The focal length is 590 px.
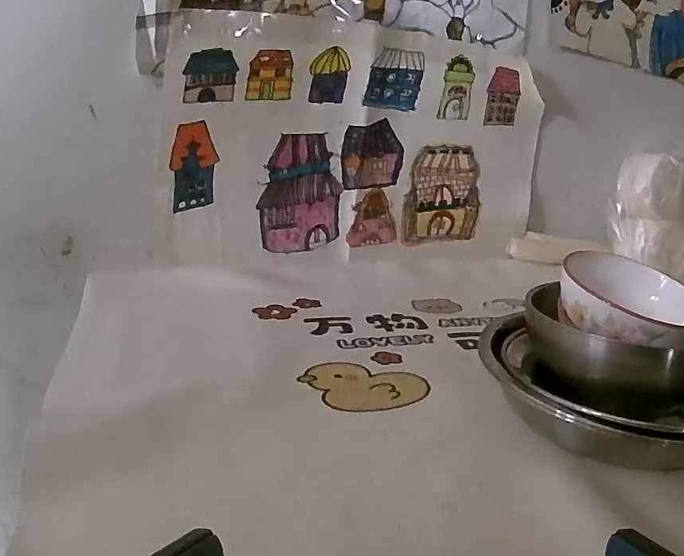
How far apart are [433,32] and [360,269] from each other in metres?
0.240

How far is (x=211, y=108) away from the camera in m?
0.502

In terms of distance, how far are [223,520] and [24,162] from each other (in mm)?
401

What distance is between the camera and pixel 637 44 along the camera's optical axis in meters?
0.590

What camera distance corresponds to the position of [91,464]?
23.8 centimetres

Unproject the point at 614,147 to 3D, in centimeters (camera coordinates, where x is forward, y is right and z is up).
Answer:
(62.1, 30.4, 16.1)

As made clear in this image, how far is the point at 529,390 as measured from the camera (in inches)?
10.21

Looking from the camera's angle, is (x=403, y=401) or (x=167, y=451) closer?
(x=167, y=451)

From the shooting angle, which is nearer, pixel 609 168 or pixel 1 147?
pixel 1 147

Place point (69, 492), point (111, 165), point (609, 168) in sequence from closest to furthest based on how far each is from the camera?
point (69, 492) < point (111, 165) < point (609, 168)

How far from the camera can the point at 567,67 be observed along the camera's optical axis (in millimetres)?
578

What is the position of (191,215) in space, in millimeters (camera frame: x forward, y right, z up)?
(524, -135, 59)

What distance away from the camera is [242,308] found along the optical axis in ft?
1.441

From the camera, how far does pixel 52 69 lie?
17.79 inches

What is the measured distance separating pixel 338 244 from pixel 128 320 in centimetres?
22.9

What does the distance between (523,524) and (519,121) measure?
466mm

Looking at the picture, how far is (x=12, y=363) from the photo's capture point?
19.93 inches

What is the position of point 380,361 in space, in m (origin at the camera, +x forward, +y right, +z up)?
(0.356, 0.023, -0.050)

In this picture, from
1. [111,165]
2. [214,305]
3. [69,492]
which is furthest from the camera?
[111,165]

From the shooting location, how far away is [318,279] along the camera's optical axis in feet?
1.683

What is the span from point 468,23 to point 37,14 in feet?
1.297

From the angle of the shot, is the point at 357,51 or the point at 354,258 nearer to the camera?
the point at 357,51

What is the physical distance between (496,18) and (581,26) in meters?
0.104
